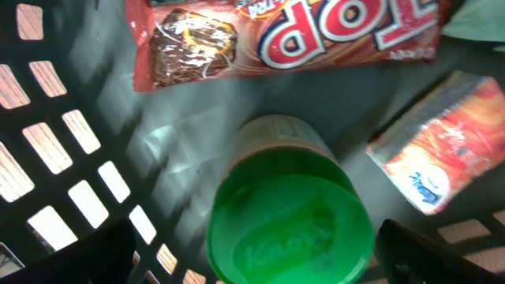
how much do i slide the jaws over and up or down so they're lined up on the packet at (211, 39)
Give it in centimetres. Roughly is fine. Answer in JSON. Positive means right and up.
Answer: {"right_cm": -2, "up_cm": 6}
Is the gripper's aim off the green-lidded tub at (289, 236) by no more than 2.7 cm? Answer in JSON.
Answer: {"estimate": true}
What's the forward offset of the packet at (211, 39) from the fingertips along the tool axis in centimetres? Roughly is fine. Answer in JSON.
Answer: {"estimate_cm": 7}
